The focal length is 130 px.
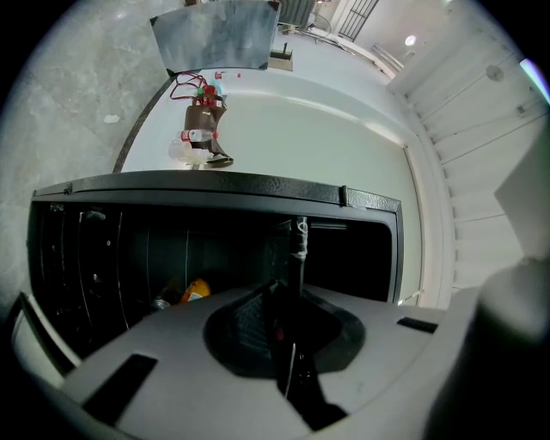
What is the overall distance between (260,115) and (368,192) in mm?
1037

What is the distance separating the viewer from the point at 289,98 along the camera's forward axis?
0.902 m

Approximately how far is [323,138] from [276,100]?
0.529 meters

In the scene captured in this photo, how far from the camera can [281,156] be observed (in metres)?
0.790

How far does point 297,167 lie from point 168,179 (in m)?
0.801

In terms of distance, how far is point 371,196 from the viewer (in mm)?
134

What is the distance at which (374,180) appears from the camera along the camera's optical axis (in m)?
0.933

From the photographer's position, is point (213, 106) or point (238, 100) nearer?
point (213, 106)

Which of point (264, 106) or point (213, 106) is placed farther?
point (264, 106)

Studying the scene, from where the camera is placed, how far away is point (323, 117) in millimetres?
944

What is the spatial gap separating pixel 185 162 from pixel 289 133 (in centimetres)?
71.0

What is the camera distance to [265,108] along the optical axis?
841mm

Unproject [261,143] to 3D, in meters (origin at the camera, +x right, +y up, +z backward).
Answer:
(-0.101, 0.498, -0.779)

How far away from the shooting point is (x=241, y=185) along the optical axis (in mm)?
107

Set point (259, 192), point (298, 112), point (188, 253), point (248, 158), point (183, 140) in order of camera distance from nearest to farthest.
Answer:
point (259, 192)
point (188, 253)
point (183, 140)
point (248, 158)
point (298, 112)

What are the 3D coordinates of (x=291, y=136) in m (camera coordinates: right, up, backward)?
(0.105, 0.591, -0.834)

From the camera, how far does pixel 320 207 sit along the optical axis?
119 mm
